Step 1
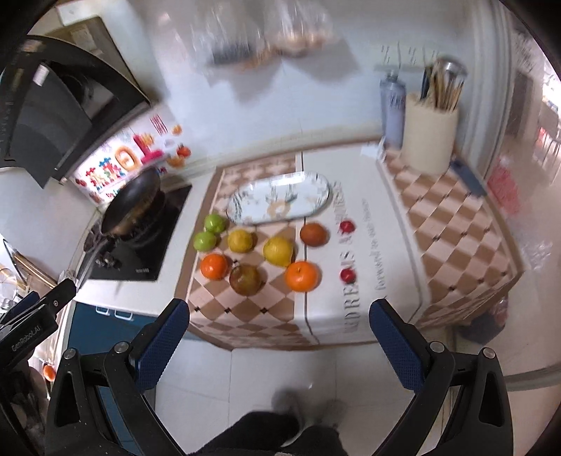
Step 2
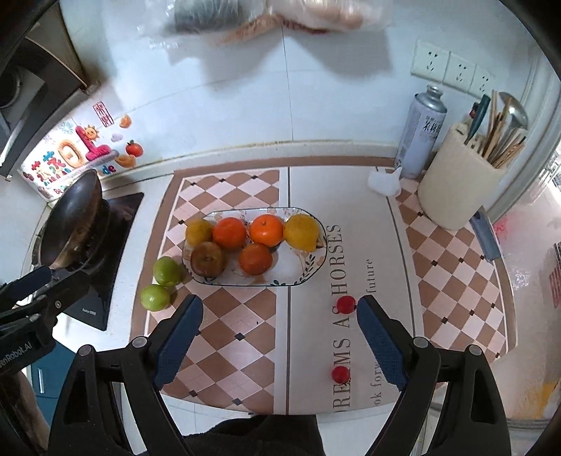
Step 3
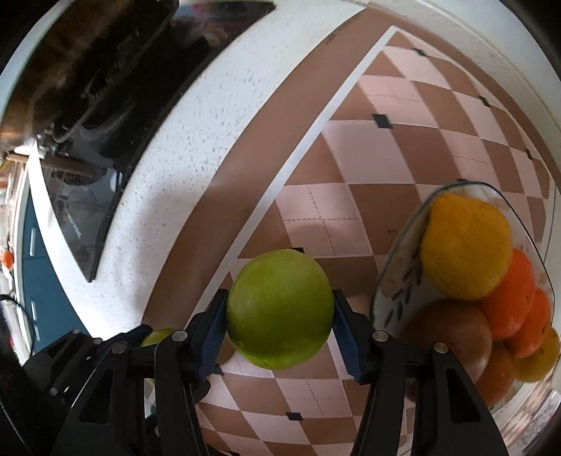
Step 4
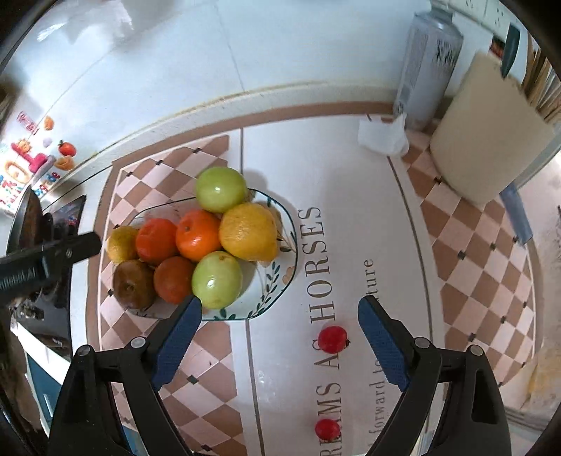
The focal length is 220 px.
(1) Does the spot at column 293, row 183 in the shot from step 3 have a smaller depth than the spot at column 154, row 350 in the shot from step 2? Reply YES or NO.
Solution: NO
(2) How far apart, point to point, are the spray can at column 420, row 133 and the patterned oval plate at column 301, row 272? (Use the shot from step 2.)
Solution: roughly 15.2 in
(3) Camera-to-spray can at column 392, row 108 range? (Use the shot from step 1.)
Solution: roughly 18.6 in
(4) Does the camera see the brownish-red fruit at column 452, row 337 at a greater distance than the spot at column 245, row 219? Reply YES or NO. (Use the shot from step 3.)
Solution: NO
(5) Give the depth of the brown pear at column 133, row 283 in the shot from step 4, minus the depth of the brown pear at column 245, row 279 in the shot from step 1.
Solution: -8.0 in
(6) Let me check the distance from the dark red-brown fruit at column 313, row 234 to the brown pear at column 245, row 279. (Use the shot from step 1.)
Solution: roughly 6.5 in
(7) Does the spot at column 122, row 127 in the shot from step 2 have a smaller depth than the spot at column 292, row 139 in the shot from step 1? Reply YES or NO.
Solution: YES
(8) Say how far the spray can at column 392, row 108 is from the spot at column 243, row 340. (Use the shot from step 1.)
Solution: roughly 30.8 in
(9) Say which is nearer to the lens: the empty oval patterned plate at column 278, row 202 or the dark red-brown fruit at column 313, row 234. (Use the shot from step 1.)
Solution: the dark red-brown fruit
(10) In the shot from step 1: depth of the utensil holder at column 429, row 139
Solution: roughly 15.6 in
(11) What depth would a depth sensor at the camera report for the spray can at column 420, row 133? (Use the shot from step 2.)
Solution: roughly 13.8 in
